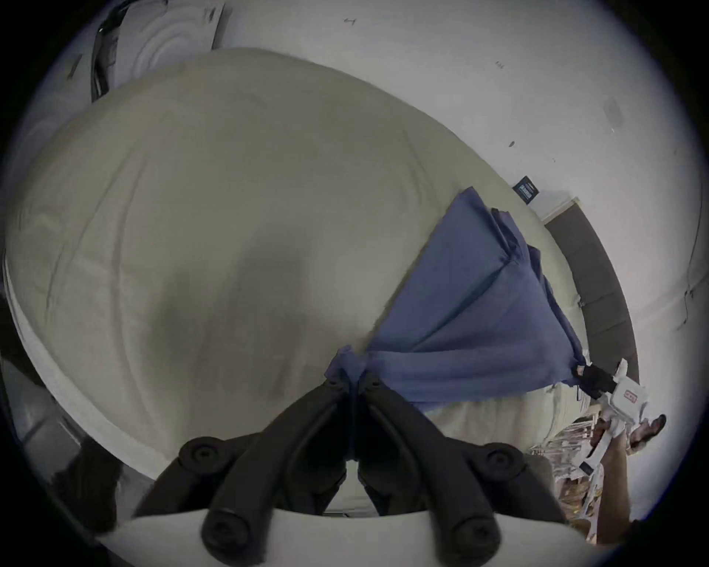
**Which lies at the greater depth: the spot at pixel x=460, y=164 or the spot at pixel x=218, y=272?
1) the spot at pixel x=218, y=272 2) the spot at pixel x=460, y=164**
2)

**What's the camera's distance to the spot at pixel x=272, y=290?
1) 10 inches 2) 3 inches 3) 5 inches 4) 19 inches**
3)

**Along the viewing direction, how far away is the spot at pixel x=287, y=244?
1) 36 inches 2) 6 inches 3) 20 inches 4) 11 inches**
2)

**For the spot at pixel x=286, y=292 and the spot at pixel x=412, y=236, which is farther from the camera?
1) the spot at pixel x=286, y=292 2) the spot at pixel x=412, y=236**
2)

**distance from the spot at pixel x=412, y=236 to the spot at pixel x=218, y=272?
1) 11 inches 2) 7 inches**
2)

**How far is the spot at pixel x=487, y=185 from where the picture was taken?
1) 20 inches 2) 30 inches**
1)

